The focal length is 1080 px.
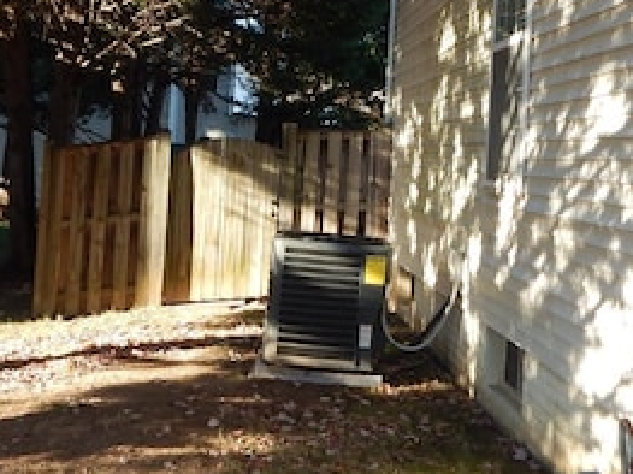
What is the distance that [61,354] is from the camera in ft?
29.5

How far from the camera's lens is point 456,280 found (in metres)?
8.28

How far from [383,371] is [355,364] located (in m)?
0.67

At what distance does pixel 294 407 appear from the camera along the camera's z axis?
267 inches

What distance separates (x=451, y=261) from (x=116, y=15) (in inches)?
244

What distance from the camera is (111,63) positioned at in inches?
545

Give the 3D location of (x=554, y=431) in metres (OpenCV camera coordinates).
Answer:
(1.21, 0.98, 5.59)

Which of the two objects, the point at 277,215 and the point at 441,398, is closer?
the point at 441,398

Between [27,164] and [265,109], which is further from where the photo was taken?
[265,109]

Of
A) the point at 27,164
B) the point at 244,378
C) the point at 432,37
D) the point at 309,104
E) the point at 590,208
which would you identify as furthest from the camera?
the point at 309,104

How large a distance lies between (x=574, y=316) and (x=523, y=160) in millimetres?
1339

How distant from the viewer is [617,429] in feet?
15.6

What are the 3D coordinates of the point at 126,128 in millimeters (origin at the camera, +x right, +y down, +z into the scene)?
(-2986, -1709, 16930)

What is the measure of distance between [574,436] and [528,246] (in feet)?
4.55

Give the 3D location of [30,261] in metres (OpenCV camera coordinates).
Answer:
(-3.96, 0.32, 15.04)

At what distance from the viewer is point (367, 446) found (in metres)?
6.04

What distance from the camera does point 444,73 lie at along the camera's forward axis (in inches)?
361

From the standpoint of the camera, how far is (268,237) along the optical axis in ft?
39.2

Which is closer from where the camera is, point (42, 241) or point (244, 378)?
point (244, 378)

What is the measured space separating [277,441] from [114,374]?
214cm

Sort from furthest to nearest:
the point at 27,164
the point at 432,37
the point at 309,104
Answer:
1. the point at 309,104
2. the point at 27,164
3. the point at 432,37

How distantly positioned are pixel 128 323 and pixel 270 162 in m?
2.44

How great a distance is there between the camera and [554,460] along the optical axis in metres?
5.58
